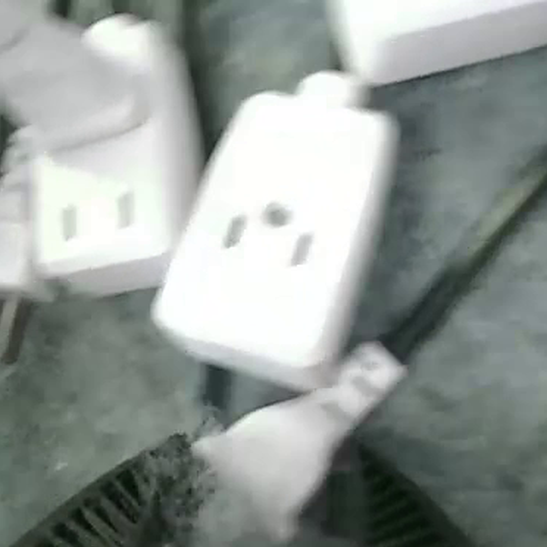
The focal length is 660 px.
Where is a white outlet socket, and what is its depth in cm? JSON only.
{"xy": [275, 249], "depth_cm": 11.4}
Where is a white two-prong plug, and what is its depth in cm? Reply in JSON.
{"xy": [278, 450], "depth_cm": 12.4}
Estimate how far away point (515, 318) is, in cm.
12.2
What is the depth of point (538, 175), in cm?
12.2
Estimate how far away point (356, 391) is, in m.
0.124
